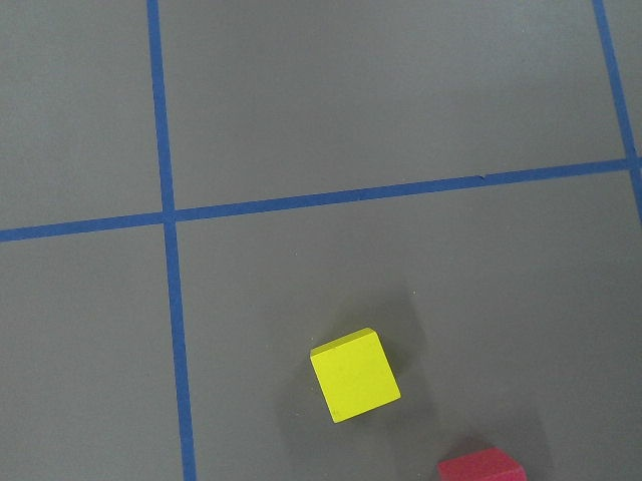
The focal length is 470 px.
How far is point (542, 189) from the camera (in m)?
0.395
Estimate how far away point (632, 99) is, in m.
0.406
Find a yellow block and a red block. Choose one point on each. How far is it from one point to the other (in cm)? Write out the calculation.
Yellow block: at (351, 365), depth ~ 32.9 cm
Red block: at (489, 465), depth ~ 34.3 cm
Difference across the image ~ 12.9 cm
Depth difference = 34.3 - 32.9 = 1.4 cm
Distance = sqrt(difference across the image**2 + depth difference**2) = sqrt(12.9**2 + 1.4**2) = 13.0 cm
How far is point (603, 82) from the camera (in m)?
0.407
